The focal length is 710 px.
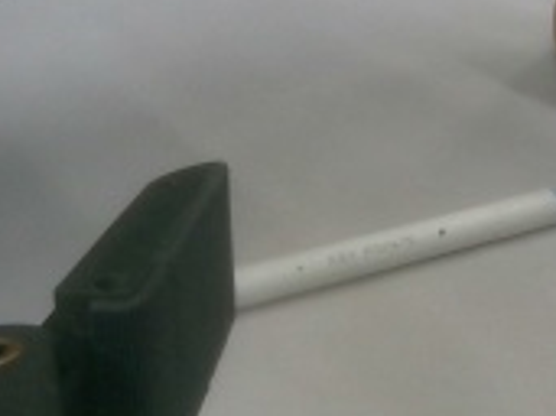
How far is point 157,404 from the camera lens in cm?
7.4

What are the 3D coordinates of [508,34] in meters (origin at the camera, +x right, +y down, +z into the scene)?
(0.113, -0.085, 0.330)

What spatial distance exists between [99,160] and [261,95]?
76 millimetres

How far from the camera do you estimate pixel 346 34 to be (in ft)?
1.163

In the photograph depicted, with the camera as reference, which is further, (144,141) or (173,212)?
(144,141)

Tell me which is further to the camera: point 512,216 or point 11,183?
point 11,183

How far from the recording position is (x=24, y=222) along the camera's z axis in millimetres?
287

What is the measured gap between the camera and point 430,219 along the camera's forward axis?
0.232m

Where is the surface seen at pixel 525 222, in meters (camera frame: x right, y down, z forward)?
(0.083, 0.005, 0.229)

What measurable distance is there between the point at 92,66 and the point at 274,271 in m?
0.191

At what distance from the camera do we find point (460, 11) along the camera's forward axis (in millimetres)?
355

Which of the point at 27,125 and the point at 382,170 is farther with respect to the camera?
the point at 27,125

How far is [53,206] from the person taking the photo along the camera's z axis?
0.292 m

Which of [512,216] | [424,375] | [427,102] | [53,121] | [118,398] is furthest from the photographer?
[53,121]

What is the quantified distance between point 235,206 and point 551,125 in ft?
0.429

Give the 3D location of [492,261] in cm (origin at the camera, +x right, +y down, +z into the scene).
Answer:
(7.1, 1.8, 22.9)

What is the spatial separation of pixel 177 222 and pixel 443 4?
314 mm

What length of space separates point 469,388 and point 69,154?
0.655 feet

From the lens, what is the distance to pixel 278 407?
206mm

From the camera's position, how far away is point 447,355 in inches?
8.14

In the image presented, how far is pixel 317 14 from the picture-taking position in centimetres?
37.5

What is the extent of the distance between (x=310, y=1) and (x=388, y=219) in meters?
0.180

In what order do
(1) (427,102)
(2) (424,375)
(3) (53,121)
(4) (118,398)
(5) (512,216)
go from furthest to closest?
(3) (53,121) → (1) (427,102) → (5) (512,216) → (2) (424,375) → (4) (118,398)
